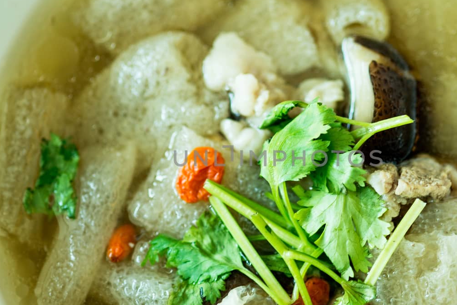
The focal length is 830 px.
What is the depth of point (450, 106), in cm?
22.5
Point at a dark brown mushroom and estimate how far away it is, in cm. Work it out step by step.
Location: (381, 94)
Endpoints: (363, 37), (400, 161)
Span in the image = √((400 - 363)² + (161 - 37)²) = 129 px
Physical span ≈ 3.3 cm
Distance from the camera = focal length × physical span / span in the image = 830 × 3.3 / 129 = 21.2 cm
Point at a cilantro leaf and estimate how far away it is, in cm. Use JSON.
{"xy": [197, 262], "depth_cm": 19.8}
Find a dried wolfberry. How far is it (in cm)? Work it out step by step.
Location: (199, 174)
Endpoints: (182, 199), (214, 149)
Span in the image = √((214 - 182)² + (199 - 149)²) = 59 px
Physical span ≈ 1.5 cm
Distance from the camera = focal length × physical span / span in the image = 830 × 1.5 / 59 = 21.1 cm
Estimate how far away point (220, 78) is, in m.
0.221
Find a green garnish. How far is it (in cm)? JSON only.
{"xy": [297, 222], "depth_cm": 19.2}
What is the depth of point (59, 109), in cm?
22.3
